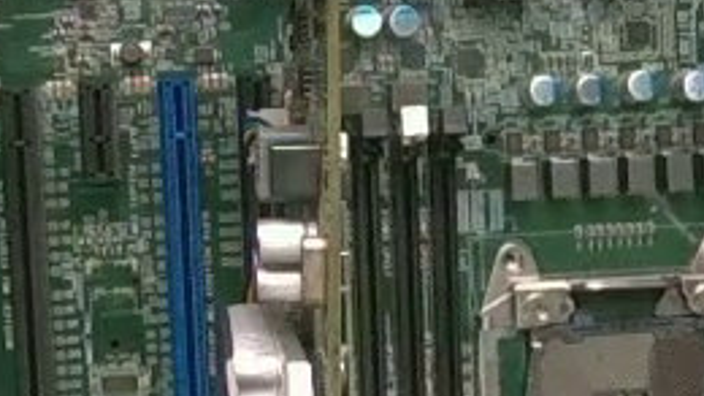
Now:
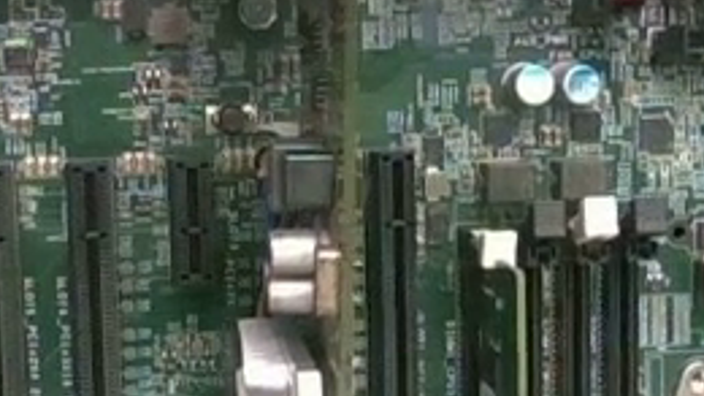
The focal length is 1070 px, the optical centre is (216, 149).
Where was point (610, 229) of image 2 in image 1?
[422, 130]
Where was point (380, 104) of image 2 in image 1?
[248, 40]
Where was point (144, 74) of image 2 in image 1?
[61, 19]
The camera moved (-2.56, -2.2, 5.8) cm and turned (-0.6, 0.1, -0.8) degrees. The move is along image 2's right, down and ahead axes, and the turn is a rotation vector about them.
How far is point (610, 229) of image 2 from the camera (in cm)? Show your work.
In image 1: (422, 130)
Lens distortion: small
Corrected for the turn = (422, 130) rotated by (0.6, -0.1, 0.8) degrees = (420, 122)
Shift in x = 420 - 610 = -190 px
Pixels from centre = 420 - 216 = 204 px
Depth = (focal length × move right - pixels from centre × move ahead) / shift = (1070 × (-2.56) - 204 × 5.8) / (-190) = (-2739.2 - 1183.2) / (-190) = -3922.4 / (-190) = 20.6 cm
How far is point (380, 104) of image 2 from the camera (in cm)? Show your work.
In image 1: (248, 40)
Lens distortion: small
Corrected for the turn = (248, 40) rotated by (0.6, -0.1, 0.8) degrees = (248, 29)
Shift in x = 248 - 380 = -132 px
Pixels from centre = 248 - 216 = 32 px
Depth = (focal length × move right - pixels from centre × move ahead) / shift = (1070 × (-2.56) - 32 × 5.8) / (-132) = (-2739.2 - 185.6) / (-132) = -2924.8 / (-132) = 22.2 cm
